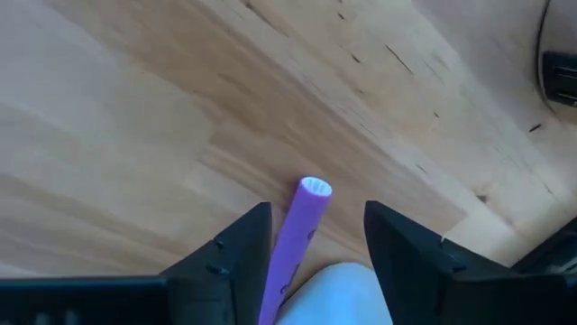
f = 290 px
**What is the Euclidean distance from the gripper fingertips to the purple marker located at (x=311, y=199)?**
4.3 cm

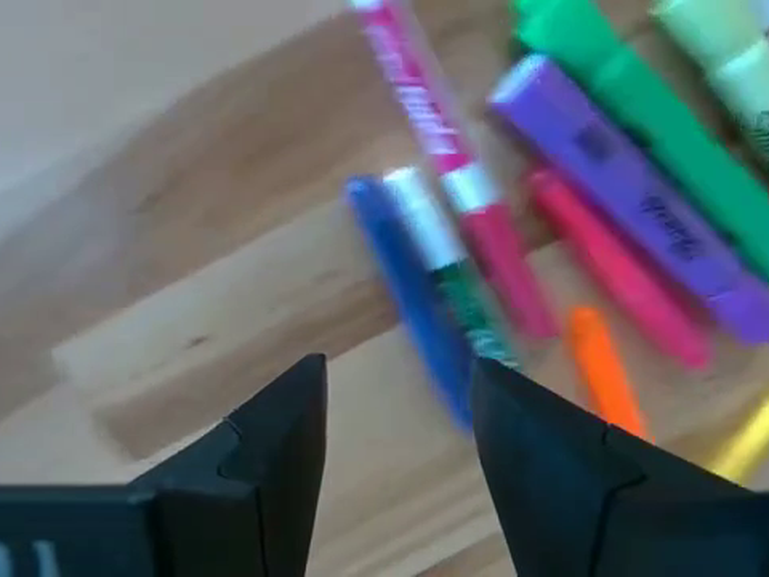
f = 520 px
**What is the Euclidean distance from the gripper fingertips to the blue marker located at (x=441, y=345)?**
5.1 cm

